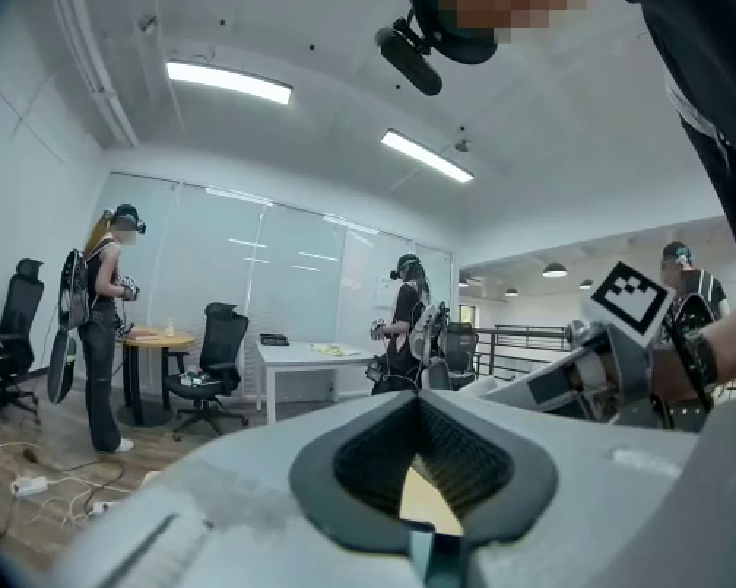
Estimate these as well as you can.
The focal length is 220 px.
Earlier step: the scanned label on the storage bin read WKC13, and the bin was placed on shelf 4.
[request] What is the true 3D distance from the white desk located at <310, 355> to the surface at <348, 334> in m? Tell me briefly.
[reply] About 1.03 m, straight-line.
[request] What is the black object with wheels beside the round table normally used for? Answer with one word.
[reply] Sitting
[request] Please tell me the depth of the surface at <205, 272> as seen from the camera. Use m. Tell me briefly.
[reply] Somewhere near 2.14 m.
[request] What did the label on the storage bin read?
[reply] The label on the storage bin read WKC13.
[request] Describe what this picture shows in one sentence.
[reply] A wide-angle view from a gripper shows a bright room where several people wearing headgear and backpacks stand near tables and office chairs.
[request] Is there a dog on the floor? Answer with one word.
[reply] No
[request] how far is the surface at <358, 390> from the surface at <205, 272> in real life
Use m. Tell me briefly.
[reply] Estimated: 2.21 m.
[request] distance camera the white desk located at <310, 355>
Use m. Tell me briefly.
[reply] It's roughly 1.77 m from the lens.
